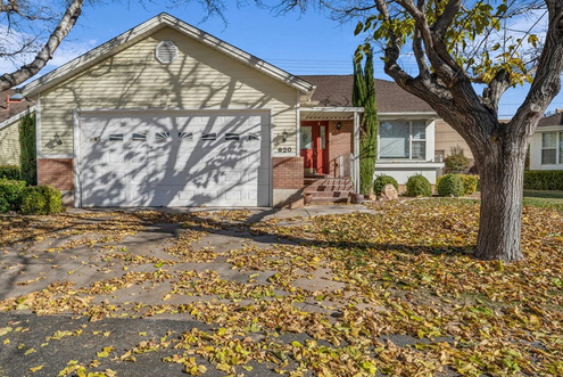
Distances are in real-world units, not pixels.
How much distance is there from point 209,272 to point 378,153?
1262cm

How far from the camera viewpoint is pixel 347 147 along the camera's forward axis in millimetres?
17484

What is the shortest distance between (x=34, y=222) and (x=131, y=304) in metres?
5.87

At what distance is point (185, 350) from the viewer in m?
3.31

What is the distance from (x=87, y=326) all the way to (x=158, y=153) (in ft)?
25.5

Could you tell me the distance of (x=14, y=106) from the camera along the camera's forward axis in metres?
19.0

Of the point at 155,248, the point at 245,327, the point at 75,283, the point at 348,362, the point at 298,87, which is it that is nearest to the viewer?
the point at 348,362

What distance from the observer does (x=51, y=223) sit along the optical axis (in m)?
8.57

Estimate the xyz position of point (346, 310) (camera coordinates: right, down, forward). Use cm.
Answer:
(67, 126, 415)

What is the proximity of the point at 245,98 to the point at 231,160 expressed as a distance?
5.84ft

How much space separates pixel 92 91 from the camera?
427 inches

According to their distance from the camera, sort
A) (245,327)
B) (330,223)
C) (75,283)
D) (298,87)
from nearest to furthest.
(245,327) → (75,283) → (330,223) → (298,87)

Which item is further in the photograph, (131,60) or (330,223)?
(131,60)

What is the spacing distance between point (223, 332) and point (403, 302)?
6.81 ft

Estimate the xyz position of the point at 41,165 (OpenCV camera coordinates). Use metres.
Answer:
(-6.87, -0.65, 10.84)

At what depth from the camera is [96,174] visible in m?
11.0

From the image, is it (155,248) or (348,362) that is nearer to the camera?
(348,362)

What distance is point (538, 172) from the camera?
1969 cm

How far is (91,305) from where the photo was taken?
4.27m

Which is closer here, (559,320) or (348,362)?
(348,362)

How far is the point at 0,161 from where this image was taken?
1746cm

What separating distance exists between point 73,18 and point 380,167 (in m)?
12.0

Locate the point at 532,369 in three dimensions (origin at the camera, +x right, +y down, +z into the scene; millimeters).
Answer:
(1928, 1391, 3159)
